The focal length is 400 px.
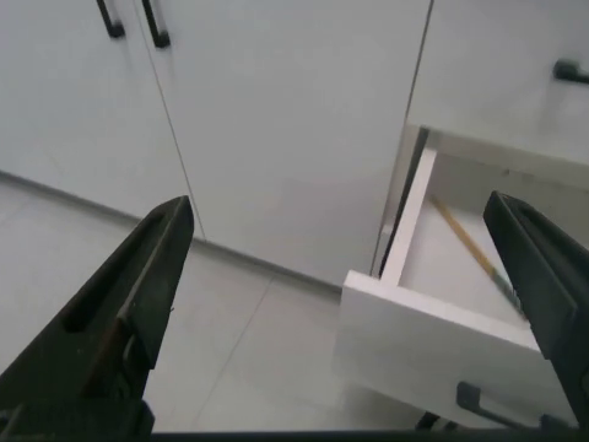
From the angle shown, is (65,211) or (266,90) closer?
(266,90)

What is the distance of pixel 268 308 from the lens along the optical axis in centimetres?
91.1

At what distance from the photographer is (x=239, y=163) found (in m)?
0.649

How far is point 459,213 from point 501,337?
333 mm

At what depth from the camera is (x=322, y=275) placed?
802mm

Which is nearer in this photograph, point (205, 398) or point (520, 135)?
point (520, 135)

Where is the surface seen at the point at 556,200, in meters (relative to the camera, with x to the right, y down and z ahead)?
(0.437, -0.034, 0.644)

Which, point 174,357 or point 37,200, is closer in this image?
point 174,357

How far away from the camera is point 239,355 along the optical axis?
84.6cm

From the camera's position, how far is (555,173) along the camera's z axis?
0.658 metres

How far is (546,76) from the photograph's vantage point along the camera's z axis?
1.264 ft

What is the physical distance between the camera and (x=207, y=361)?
837mm

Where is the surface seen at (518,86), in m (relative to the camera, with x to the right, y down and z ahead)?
(0.232, -0.140, 0.403)

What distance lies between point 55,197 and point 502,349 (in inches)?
46.02

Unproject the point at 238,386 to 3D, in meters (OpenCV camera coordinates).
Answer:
(-0.116, 0.338, 0.809)

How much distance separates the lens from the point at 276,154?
23.64 inches

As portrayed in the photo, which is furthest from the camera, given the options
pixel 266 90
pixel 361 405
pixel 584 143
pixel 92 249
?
pixel 92 249

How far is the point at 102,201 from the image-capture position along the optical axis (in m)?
0.959

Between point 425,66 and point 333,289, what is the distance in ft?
1.967

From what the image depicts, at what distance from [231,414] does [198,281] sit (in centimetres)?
31.3

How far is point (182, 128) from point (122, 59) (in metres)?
0.127

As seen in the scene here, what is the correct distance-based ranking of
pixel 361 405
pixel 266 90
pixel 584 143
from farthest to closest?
pixel 361 405 > pixel 266 90 > pixel 584 143

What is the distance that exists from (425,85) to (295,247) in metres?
0.407
